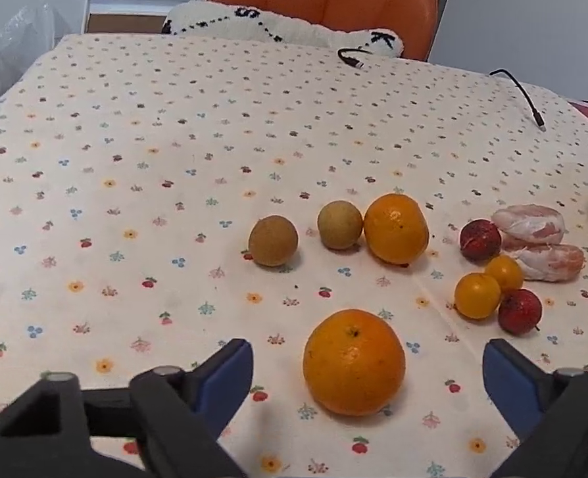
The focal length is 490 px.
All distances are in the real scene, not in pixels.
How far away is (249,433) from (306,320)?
0.069 m

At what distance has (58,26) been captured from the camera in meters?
1.391

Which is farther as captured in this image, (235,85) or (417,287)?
(235,85)

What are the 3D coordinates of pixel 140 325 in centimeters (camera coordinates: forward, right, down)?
(21.4, -7.1, 3.9)

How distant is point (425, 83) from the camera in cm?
56.3

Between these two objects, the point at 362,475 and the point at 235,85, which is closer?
the point at 362,475

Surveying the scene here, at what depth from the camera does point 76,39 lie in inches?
19.47

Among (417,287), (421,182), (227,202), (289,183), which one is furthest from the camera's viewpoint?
(421,182)

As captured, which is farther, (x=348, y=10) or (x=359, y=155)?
(x=348, y=10)

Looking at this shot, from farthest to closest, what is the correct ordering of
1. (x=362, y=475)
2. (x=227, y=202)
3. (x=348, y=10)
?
(x=348, y=10) > (x=227, y=202) > (x=362, y=475)

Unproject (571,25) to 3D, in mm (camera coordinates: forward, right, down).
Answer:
(1153, 781, -626)

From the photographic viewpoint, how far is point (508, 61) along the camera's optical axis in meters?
1.435

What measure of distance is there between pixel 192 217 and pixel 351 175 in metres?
0.125

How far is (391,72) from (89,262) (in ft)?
1.501

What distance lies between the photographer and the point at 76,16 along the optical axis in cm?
152.7

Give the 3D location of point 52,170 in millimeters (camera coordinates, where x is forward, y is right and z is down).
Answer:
(292, -160, -43)

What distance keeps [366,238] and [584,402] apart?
0.648ft

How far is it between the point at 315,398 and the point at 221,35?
0.814 metres

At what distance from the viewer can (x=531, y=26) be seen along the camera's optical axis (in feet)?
4.320

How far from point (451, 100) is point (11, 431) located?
55.3 centimetres

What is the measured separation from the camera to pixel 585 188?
0.421 meters

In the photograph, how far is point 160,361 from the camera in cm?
20.1

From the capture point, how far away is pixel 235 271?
252mm
